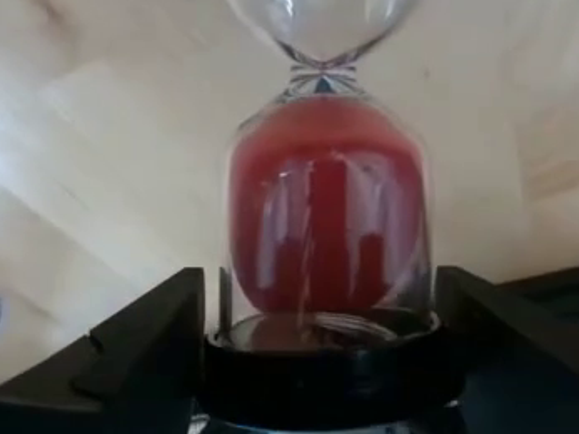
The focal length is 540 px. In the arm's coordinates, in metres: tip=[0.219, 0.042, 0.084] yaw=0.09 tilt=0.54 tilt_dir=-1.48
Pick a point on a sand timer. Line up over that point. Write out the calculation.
Sand timer: pixel (324, 292)
Spot straight below the gripper: (302, 32)
Gap right in the image ≈ -0.001 m
Gap up in the image ≈ 0.020 m, after correcting for the viewing angle (in raw pixels, the point is below the landing spot)
Image right, in the arm's axes = (cos(yaw), sin(yaw)) = (cos(0.09), sin(0.09)) = (0.996, 0.090)
Image up, in the arm's axes = (-sin(yaw), cos(yaw)) = (-0.090, 0.996)
Move = gap right · image right + gap up · image up = -0.001 · (0.996, 0.090) + 0.020 · (-0.090, 0.996) = (-0.003, 0.020) m
Target = tip + move = (0.219, 0.042) + (-0.003, 0.020) = (0.216, 0.062) m
Distance to move = √((-0.003)² + 0.020²) = 0.02022 m
Lined up before the move (within 0.02 m)? 0.02022 ≥ 0.02, so no
